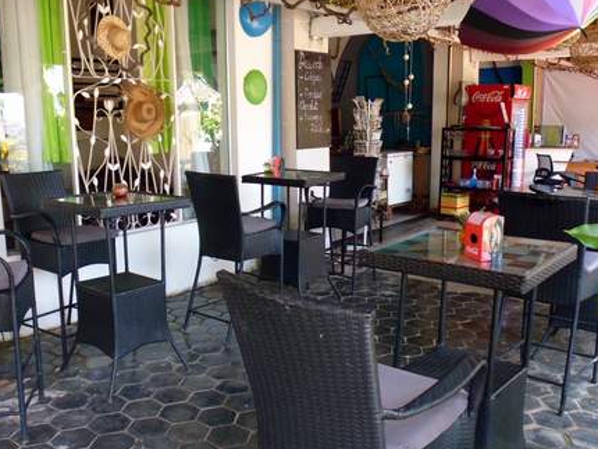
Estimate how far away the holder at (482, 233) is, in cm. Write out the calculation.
Edge pixels: (482, 210), (482, 263)
Real size ~ 18.0 cm
Apparent size = 263 - 210 = 53 px
Focal length ~ 580 px
Distance = focal length * real size / apparent size = 580 * 18.0 / 53 = 197.0 cm
